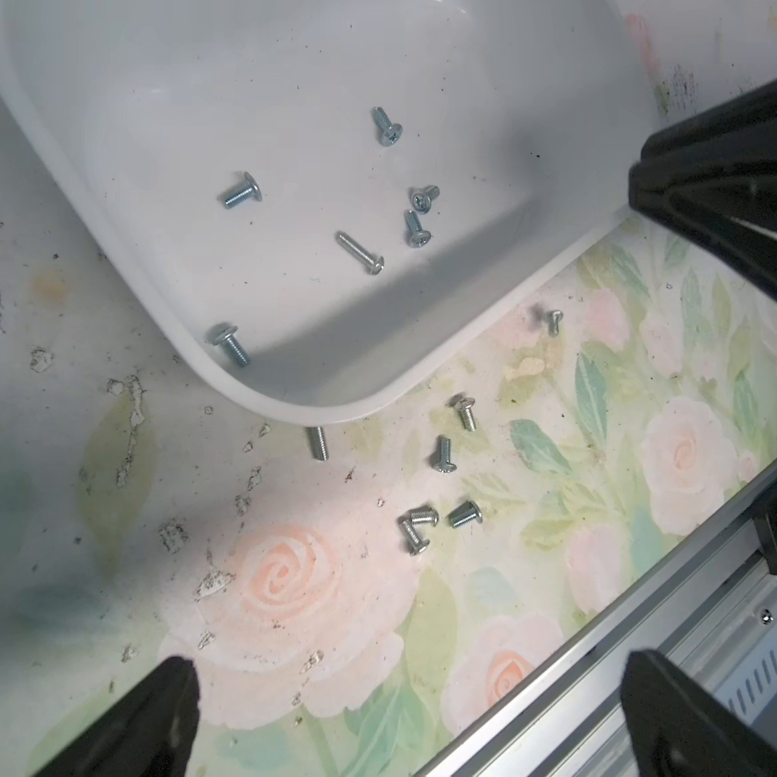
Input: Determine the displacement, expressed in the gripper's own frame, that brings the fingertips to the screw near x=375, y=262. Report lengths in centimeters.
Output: left: 1.9, up: 4.6, forward: 15.9
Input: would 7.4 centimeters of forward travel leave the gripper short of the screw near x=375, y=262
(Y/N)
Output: Y
